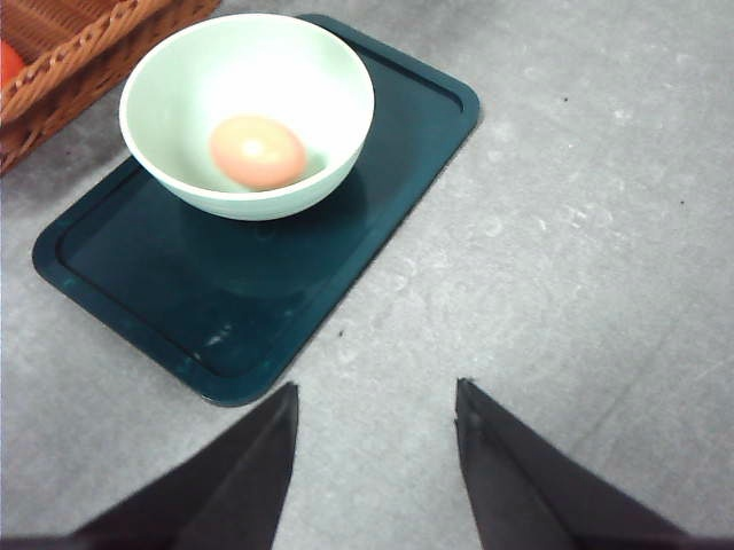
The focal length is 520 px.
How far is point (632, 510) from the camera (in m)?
0.07
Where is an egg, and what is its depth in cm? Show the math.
Pixel: (258, 151)
Endpoints: (209, 152), (306, 152)
Size in pixels = 306 - 209 = 97 px
Actual size ≈ 5.5 cm
Distance = focal length * actual size / size in pixels = 520 * 5.5 / 97 = 29.5 cm
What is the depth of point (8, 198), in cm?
31.7
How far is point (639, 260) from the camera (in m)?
0.32
